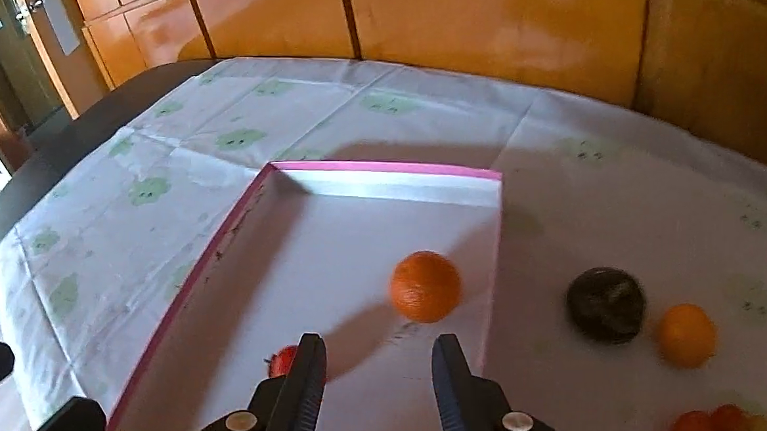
**If the large orange at column 425, row 281 were turned to face the smaller orange fruit at column 683, row 331, would it be facing to the left or right in the photo?
Options: right | left**
right

**Suppose someone mistakenly exchanged the positions of the large orange at column 425, row 281 and the smaller orange fruit at column 683, row 331. Would the smaller orange fruit at column 683, row 331 end up on the left or right of the large orange at column 425, row 281 from this camera's view?
Options: right | left**
left

